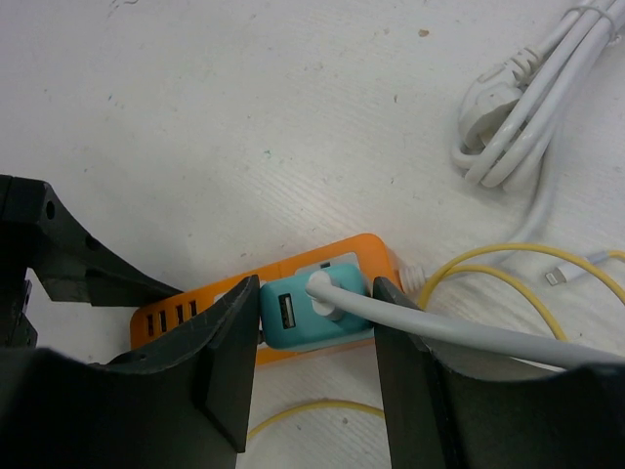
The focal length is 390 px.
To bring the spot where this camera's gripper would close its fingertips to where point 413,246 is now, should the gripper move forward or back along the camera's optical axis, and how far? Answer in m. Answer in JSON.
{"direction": "forward", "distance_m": 0.067}

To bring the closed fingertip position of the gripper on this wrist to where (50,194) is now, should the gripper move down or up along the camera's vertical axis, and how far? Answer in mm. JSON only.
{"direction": "up", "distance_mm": 37}

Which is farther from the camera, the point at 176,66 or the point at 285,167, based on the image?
the point at 176,66

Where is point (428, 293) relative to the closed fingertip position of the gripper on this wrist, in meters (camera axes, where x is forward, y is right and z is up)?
(0.055, 0.059, -0.010)

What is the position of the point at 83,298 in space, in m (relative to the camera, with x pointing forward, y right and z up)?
(0.209, -0.130, -0.032)

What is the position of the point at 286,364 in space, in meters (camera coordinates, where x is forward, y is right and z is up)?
(0.224, -0.020, -0.073)

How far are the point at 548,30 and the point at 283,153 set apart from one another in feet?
0.563

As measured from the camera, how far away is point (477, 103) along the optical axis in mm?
188

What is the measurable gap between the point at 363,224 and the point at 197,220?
4.54 inches

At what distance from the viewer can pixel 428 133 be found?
227 mm

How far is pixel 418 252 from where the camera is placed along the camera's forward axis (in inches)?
8.47

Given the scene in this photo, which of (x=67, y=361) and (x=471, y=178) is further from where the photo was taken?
(x=471, y=178)

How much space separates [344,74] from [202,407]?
0.231 meters

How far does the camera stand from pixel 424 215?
21.8 centimetres

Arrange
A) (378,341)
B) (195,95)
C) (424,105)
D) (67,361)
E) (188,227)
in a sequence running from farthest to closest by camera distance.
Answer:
1. (195,95)
2. (188,227)
3. (424,105)
4. (378,341)
5. (67,361)

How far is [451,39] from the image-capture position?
0.771 ft

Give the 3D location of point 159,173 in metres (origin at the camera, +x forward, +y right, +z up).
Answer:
(0.281, -0.118, 0.049)

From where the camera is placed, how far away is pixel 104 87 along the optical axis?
317mm

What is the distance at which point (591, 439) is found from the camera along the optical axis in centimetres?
3.4

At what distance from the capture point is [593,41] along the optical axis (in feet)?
0.586

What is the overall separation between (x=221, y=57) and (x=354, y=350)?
231mm

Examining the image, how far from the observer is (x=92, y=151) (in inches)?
12.06

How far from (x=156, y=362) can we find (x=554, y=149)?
8.47 inches

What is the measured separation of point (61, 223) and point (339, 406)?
164 mm

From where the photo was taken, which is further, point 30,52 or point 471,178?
point 30,52

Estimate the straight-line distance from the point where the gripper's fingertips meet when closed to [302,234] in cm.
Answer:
9.2

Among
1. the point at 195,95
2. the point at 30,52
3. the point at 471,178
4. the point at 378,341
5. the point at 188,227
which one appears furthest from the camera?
the point at 30,52
